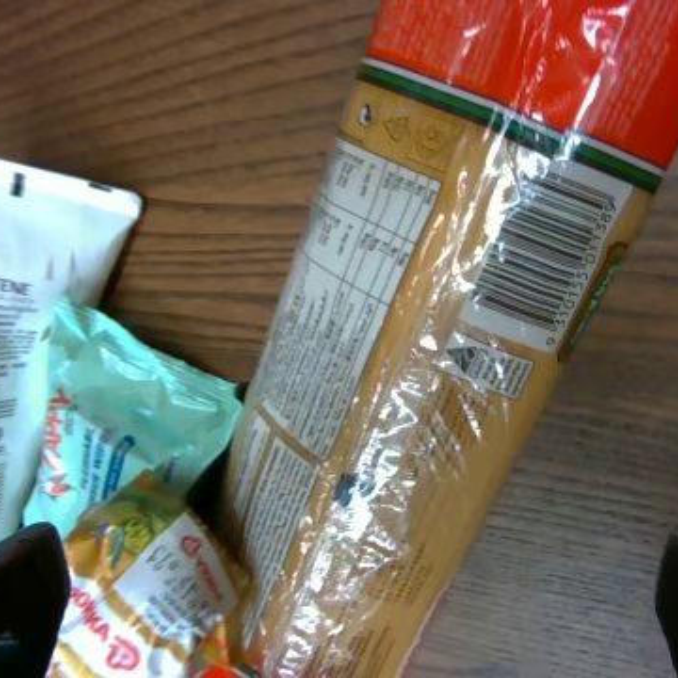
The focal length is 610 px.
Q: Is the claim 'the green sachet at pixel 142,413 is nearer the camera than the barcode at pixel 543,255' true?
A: no
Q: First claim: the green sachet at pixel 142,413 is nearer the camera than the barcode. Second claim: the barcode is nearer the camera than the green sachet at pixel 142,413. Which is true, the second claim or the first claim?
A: the second claim
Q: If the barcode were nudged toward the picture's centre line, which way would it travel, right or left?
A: left
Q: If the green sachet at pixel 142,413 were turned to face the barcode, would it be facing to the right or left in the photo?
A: right
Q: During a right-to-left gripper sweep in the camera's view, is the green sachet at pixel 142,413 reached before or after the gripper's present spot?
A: after
